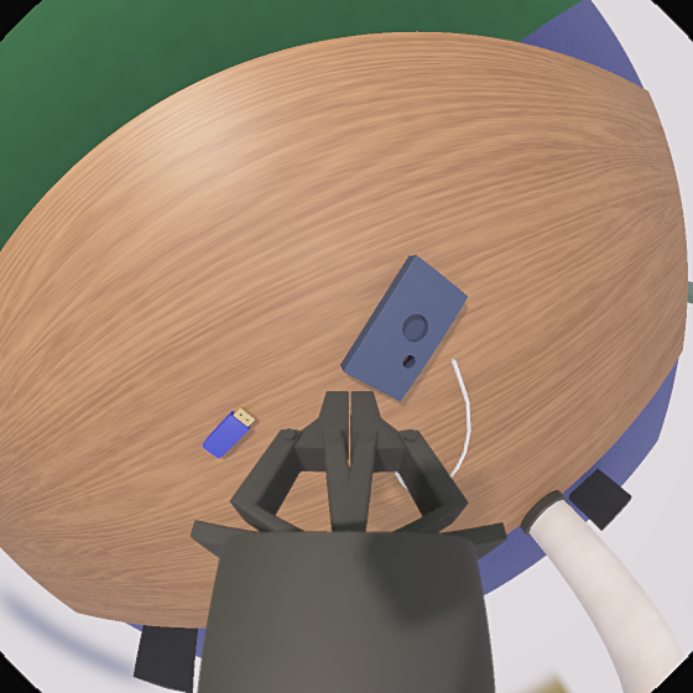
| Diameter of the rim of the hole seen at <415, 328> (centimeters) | 2.0 |
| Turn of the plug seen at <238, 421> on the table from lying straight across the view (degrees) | 43 |
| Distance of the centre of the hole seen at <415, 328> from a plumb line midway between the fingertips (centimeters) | 6.2 |
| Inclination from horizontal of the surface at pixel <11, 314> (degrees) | 0 |
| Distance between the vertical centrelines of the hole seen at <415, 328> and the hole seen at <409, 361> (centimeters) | 2.4 |
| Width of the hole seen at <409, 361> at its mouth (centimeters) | 1.0 |
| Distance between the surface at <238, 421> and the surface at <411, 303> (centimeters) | 14.9 |
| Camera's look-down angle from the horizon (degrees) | 71 |
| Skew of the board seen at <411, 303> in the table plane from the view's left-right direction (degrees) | 58 |
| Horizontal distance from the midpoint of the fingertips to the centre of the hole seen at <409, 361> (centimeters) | 5.8 |
